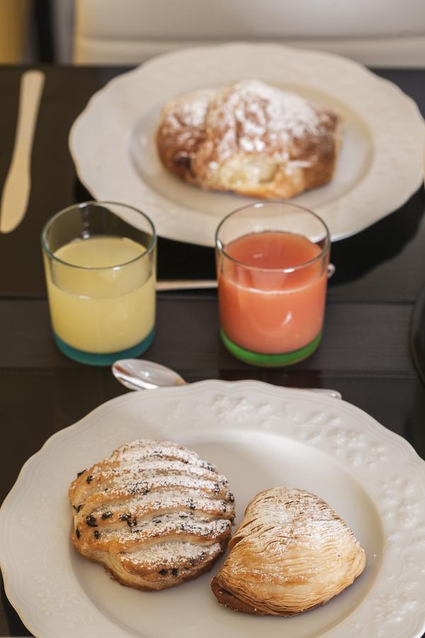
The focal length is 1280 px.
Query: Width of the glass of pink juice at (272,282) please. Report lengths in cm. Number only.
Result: 6.8
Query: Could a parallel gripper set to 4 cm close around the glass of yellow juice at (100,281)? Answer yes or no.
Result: No
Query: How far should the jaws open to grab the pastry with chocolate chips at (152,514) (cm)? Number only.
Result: 8.5
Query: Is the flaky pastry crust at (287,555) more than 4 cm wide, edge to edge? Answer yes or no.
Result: Yes
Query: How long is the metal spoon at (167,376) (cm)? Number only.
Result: 14.3
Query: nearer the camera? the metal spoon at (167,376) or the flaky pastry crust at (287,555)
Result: flaky pastry crust
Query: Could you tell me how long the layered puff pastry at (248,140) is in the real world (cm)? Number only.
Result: 13.3
